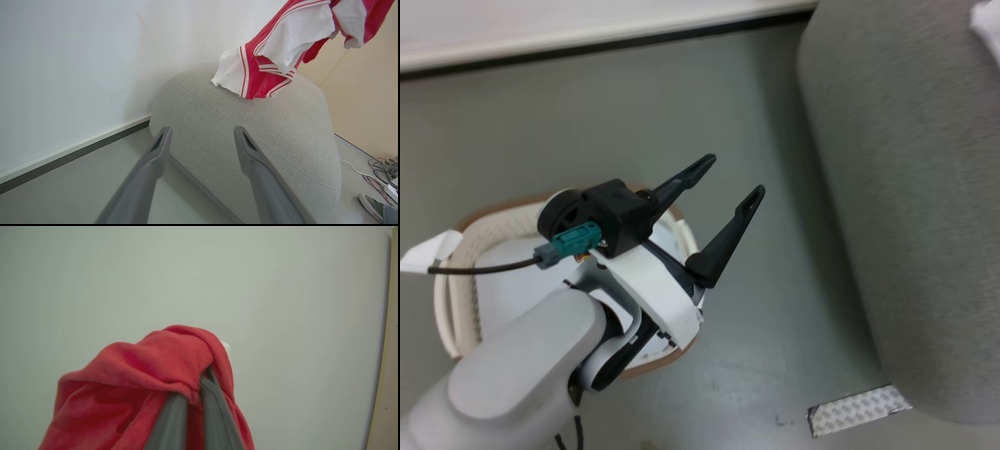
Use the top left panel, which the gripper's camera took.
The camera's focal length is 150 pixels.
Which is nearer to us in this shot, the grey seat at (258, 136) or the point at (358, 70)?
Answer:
the grey seat at (258, 136)
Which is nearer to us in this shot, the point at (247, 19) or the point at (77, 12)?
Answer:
the point at (77, 12)
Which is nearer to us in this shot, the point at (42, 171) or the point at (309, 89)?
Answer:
the point at (42, 171)
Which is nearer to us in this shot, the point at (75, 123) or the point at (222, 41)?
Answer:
the point at (75, 123)
